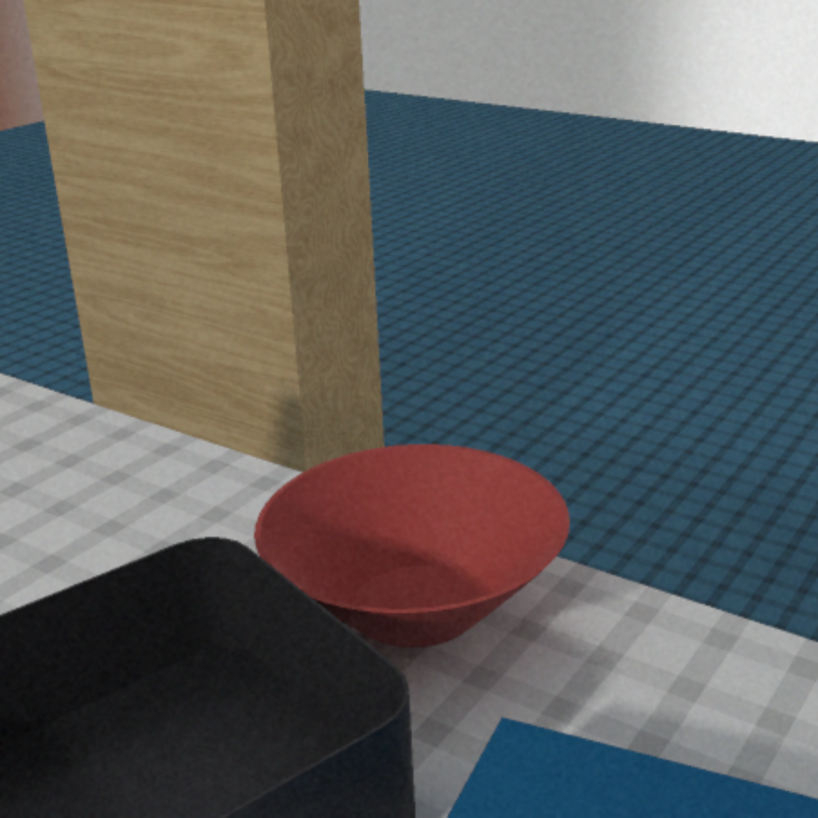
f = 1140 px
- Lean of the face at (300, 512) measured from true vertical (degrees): 39°
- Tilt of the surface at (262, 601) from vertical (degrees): 0°
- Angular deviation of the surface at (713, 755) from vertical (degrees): 90°
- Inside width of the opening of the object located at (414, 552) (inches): 7.2 in
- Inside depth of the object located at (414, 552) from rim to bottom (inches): 2.4 in
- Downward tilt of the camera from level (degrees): 26°
